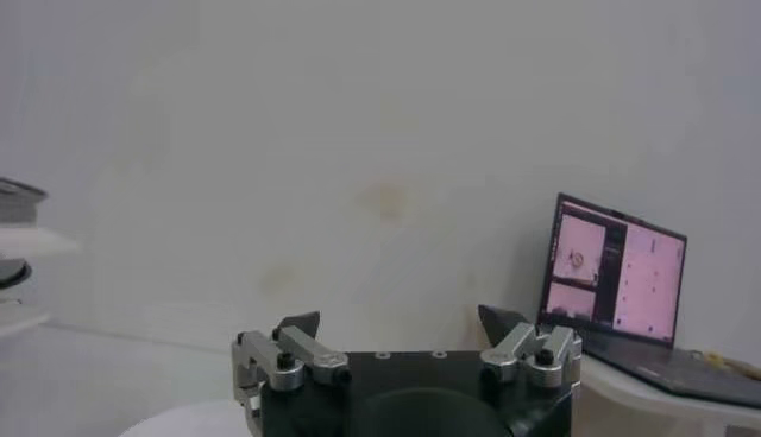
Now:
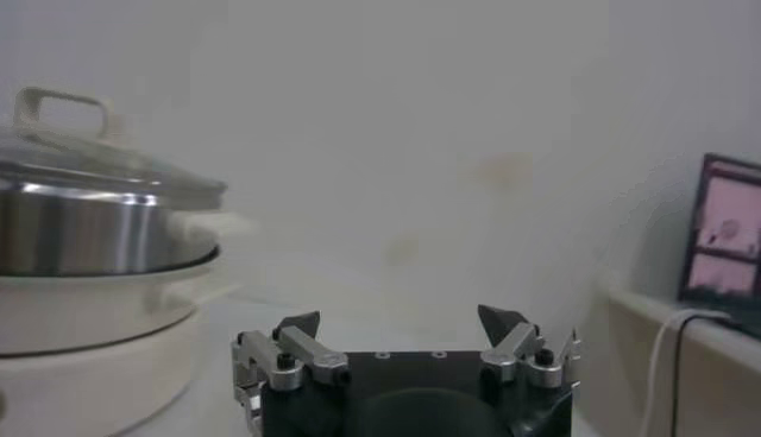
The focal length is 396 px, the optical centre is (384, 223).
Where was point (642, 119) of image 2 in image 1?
[510, 158]
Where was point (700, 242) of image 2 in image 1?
[555, 272]
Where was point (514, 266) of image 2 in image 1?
[393, 292]
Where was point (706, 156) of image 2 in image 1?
[560, 195]
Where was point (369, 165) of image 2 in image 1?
[246, 182]
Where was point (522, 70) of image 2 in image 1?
[407, 102]
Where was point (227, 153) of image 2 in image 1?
[71, 155]
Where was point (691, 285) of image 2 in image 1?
[548, 310]
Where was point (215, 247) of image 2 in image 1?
[23, 269]
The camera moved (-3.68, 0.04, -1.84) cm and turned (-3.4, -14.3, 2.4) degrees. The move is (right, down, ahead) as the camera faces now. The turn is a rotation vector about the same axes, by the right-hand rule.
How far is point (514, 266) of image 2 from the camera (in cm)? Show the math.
Match in image 1: (393, 292)
Lens distortion: small
With the camera's turn undone = (393, 292) rotated by (3.4, 14.3, -2.4) degrees = (497, 268)
Shift in x = 497 - 514 = -17 px
Pixels from centre = 497 - 384 = 113 px
Depth = (focal length × move right - pixels from centre × move ahead) / shift = (396 × (-3.68) - 113 × (-1.84)) / (-17) = (-1457.28 - (-207.92)) / (-17) = -1249.36 / (-17) = 73.5 cm
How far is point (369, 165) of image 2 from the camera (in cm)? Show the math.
Match in image 1: (246, 182)
Lens distortion: small
With the camera's turn undone = (246, 182) rotated by (3.4, 14.3, -2.4) degrees = (347, 164)
Shift in x = 347 - 369 = -22 px
Pixels from centre = 347 - 384 = -37 px
Depth = (focal length × move right - pixels from centre × move ahead) / shift = (396 × (-3.68) - (-37) × (-1.84)) / (-22) = (-1457.28 - 68.08) / (-22) = -1525.36 / (-22) = 69.3 cm
